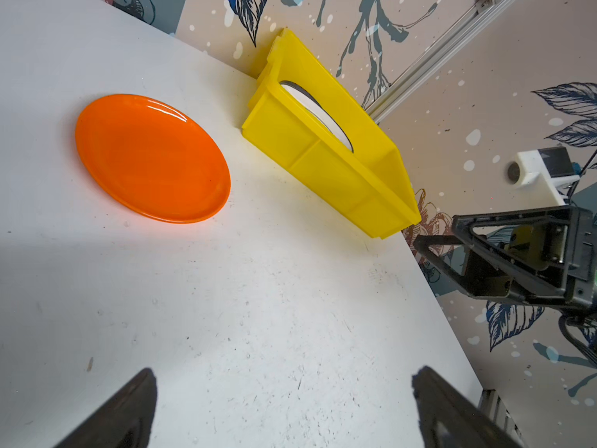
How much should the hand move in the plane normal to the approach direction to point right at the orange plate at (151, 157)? It's 5.6 inches left and 1.0 inches up.
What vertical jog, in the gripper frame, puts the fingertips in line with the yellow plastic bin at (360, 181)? The gripper should go 1.8 inches down.
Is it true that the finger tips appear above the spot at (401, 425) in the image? Yes.
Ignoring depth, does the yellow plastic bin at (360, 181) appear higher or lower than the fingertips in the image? The yellow plastic bin at (360, 181) is higher in the image.
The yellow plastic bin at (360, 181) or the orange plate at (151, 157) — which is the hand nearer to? It's the orange plate.
